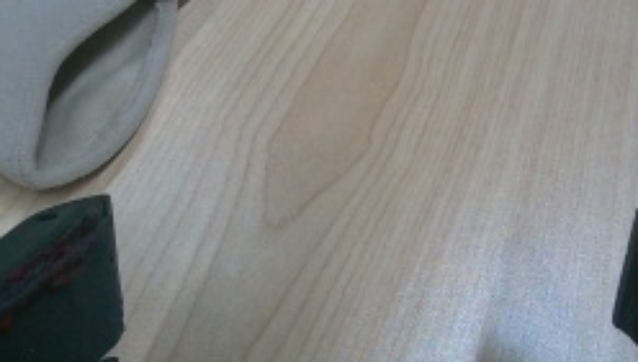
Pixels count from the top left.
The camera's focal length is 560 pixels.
Q1. Check whether the spot at (171, 39) lies at a greater depth than the spot at (29, 183).
A1. Yes

Q2. Check whether the spot at (315, 350) lies at a greater depth than the spot at (428, 109).
A2. No

Q3. Check whether the spot at (518, 299) lies at a greater depth than the spot at (273, 62).
A3. No

Q4. What is the depth value of the spot at (333, 168) (m)?
A4. 0.135m

Q5. Report the point-to-point distance between the spot at (428, 109) and the spot at (29, 183). Measure in m.
A5. 0.098m

Q6. how far is the spot at (518, 299) from the spot at (171, 39) in real life
Measure in m.
A6. 0.112m

